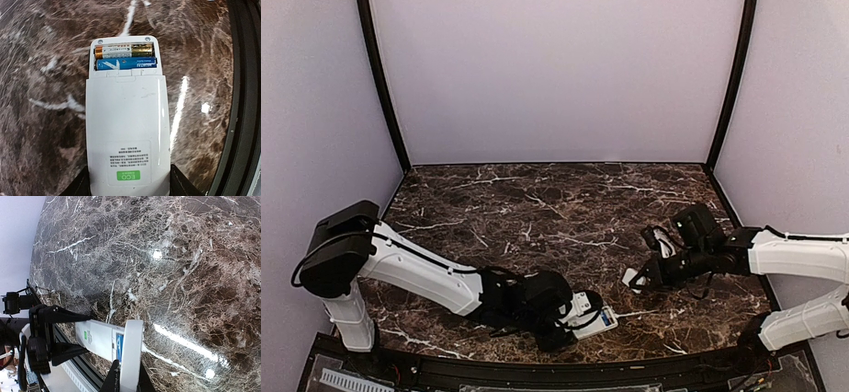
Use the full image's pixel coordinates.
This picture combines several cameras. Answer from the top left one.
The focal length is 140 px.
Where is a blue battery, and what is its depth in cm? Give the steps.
Position in the image: (126, 63)
Edge pixels: (95, 64), (156, 62)
Apparent span = √((156 - 95)² + (64 - 62)²) = 61 px
True span ≈ 4.3 cm
Depth = focal length · true span / apparent span = 140 · 4.3 / 61 = 9.9 cm
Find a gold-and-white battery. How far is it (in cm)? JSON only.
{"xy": [124, 50], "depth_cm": 9.9}
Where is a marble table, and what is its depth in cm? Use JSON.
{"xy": [41, 82], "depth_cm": 11.1}
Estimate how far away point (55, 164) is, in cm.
9.8
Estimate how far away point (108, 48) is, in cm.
10.0
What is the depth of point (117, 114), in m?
0.088
